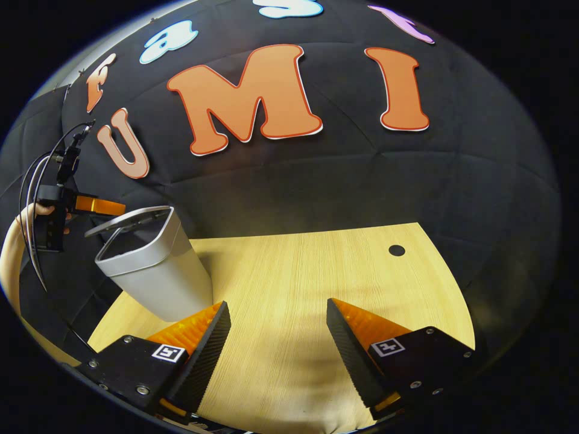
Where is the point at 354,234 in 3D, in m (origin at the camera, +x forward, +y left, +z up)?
(0.606, -0.214, -0.064)

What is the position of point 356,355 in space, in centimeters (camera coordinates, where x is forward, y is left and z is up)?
(7.2, -3.7, -8.0)

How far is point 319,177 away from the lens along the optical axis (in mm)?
516

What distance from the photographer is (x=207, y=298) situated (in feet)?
1.465

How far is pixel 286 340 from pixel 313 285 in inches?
6.98

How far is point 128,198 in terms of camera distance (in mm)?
598

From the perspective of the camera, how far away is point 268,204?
0.586 meters

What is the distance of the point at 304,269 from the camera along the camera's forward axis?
0.526 metres

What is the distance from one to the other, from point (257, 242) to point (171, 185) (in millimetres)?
374

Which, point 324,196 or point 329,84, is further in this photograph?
point 324,196

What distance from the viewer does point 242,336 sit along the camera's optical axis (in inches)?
14.28

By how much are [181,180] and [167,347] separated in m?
0.598

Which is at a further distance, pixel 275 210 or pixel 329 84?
pixel 275 210

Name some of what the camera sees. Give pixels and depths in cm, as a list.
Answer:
- grey garbage bin (158, 274): 32.7 cm
- pale wooden counter (306, 283): 48.1 cm

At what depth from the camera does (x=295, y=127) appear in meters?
0.429

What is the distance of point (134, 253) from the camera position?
288 millimetres

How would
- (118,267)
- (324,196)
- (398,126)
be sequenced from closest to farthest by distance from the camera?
(118,267) < (398,126) < (324,196)

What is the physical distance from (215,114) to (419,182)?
2.007 feet
